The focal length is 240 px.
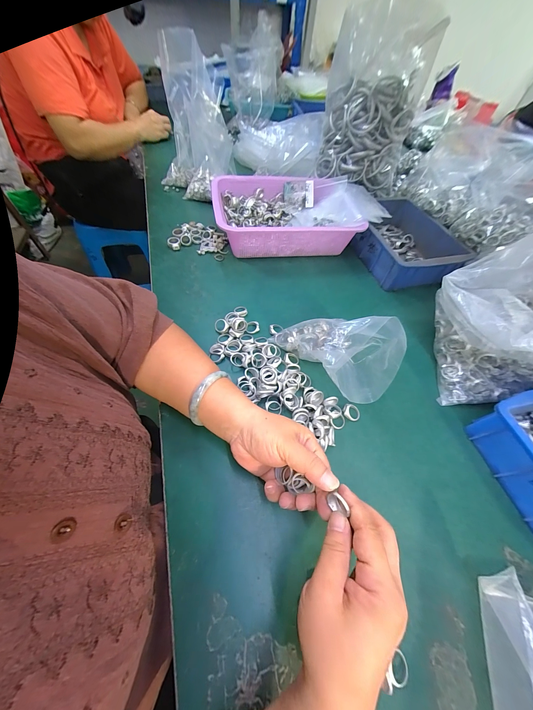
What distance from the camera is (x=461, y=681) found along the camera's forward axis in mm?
206

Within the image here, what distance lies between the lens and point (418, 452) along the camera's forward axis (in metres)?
0.313

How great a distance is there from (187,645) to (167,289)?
17.75 inches

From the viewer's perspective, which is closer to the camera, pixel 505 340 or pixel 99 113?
pixel 505 340

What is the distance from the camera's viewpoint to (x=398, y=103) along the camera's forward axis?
517 mm

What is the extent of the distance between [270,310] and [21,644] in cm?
40.9

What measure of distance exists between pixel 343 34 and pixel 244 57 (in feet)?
1.483

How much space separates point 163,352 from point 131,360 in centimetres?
3.5

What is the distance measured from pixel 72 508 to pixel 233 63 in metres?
1.183

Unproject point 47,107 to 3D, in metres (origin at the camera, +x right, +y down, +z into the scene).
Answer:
(-0.552, -0.626, 0.600)

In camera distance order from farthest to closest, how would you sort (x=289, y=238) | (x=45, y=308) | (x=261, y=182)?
1. (x=261, y=182)
2. (x=289, y=238)
3. (x=45, y=308)

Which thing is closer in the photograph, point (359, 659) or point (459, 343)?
point (359, 659)

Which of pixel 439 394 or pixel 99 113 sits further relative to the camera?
pixel 99 113

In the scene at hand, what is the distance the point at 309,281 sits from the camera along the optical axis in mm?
487

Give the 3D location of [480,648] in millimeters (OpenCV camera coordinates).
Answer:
(195, 268, 217)

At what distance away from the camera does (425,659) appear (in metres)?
0.212

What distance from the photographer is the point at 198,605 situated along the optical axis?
0.720 feet

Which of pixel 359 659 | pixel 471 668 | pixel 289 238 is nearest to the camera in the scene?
pixel 359 659

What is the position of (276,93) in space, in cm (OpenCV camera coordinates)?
(3.8, -96.8, 88.2)

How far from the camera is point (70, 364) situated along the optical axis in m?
0.199

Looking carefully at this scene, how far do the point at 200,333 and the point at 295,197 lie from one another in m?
0.423

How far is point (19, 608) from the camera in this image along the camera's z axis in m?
0.133

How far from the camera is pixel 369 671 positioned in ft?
0.460
